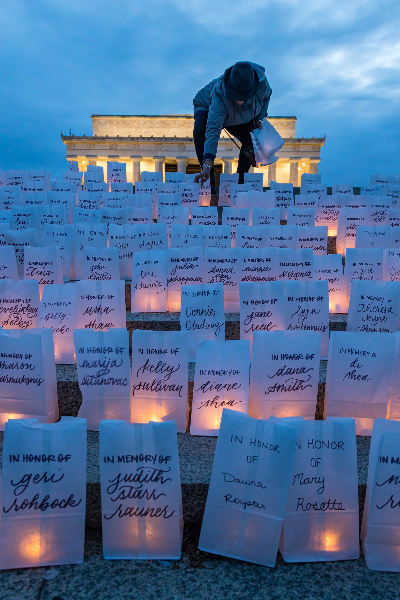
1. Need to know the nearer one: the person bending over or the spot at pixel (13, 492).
the spot at pixel (13, 492)
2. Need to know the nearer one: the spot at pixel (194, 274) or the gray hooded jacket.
the spot at pixel (194, 274)
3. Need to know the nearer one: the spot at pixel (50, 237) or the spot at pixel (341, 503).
the spot at pixel (341, 503)
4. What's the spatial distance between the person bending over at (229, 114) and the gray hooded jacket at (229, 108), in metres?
around 0.08 m
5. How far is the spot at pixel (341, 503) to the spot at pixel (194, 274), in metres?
around 1.32 m
